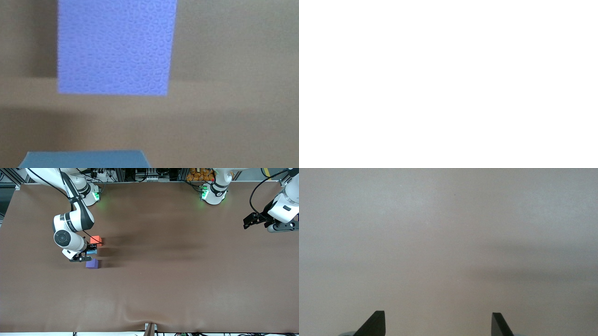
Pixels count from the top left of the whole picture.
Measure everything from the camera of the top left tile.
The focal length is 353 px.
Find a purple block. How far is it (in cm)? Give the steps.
Position in the image: (117, 36)
Edges: (56, 35), (172, 40)
Size in pixels = sqrt((172 - 56)^2 + (40 - 35)^2) = 116 px
Actual size ≈ 5.9 cm
Distance from the camera = focal length * actual size / size in pixels = 353 * 5.9 / 116 = 18.0 cm
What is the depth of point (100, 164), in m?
0.155
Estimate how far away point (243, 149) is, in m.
0.275
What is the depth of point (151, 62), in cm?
18.2
